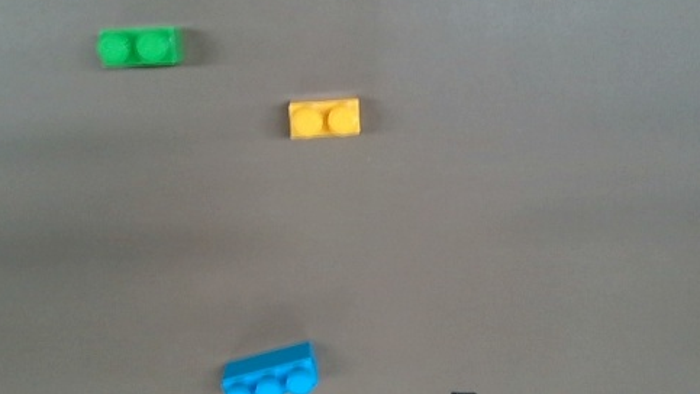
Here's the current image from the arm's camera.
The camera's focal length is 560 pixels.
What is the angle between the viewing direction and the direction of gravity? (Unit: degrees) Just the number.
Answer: 17
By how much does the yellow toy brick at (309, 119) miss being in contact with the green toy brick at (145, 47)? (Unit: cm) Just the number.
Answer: 10
